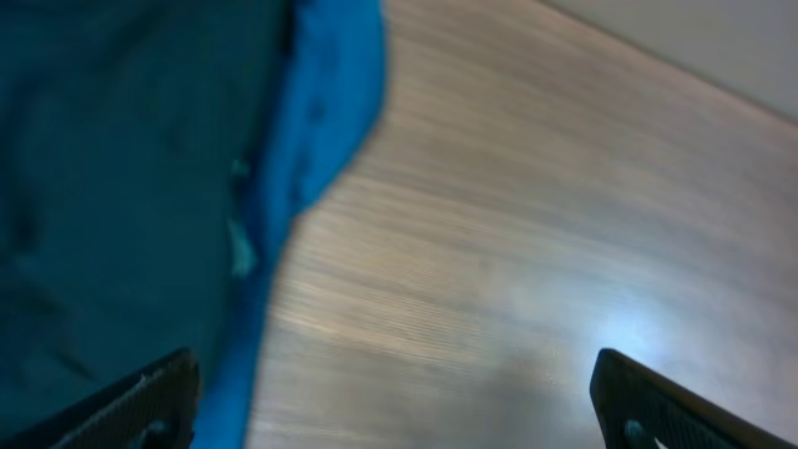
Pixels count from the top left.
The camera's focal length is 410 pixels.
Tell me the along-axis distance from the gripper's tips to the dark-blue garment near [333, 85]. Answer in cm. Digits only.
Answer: 26.9
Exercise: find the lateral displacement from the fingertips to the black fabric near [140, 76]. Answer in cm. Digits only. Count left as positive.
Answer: 16.3
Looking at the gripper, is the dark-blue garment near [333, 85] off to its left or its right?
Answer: left
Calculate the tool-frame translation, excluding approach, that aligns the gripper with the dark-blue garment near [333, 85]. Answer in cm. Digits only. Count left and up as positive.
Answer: (5.3, 3.0)
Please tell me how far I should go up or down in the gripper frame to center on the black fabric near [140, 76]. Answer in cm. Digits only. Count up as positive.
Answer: 4.5
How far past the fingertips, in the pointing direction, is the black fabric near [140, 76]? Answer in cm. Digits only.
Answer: 19.7
